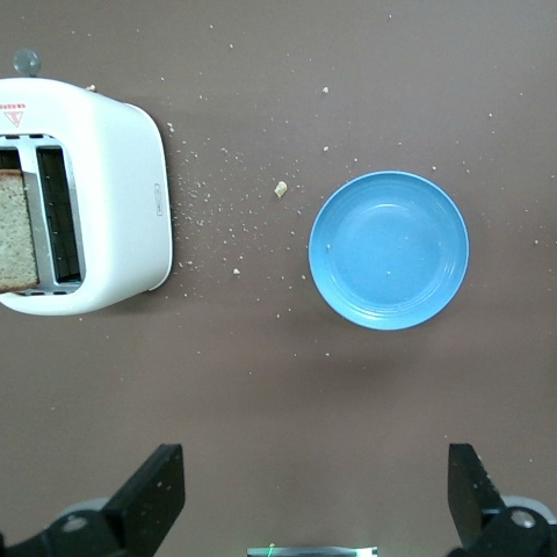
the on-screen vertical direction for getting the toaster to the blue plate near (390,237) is down
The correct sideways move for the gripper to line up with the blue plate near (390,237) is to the right.
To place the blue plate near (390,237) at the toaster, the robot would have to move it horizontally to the left in the image.
